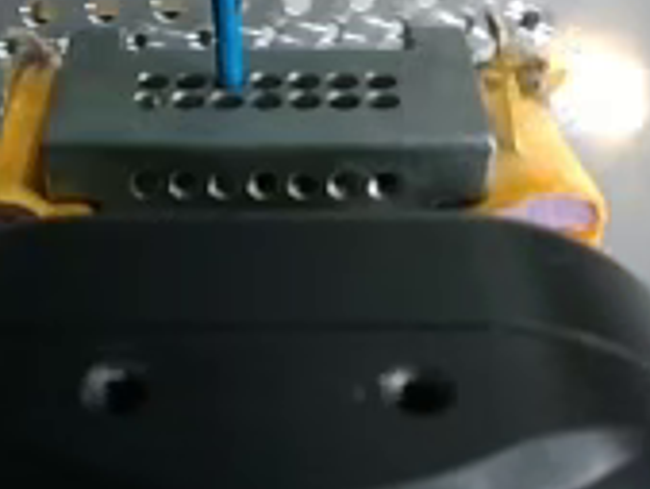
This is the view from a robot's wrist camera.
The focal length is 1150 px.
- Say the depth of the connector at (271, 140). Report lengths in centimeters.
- About 12.0 cm.
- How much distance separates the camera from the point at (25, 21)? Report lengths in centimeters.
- About 34.6 cm.
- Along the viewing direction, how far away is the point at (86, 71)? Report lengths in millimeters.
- About 130 mm.
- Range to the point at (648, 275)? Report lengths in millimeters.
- About 383 mm.
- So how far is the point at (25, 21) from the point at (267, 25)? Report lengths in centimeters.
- About 7.4 cm.
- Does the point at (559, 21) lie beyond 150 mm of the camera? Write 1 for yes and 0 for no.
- 1
